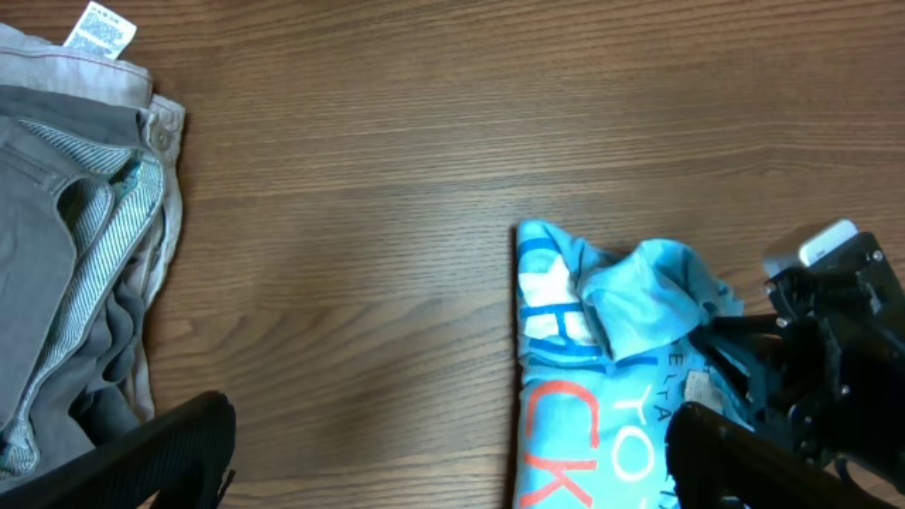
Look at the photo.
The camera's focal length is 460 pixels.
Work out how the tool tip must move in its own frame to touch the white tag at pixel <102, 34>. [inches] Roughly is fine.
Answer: Move 11 inches left, 3 inches up and 12 inches forward.
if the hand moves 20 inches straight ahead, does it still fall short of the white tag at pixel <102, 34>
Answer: No
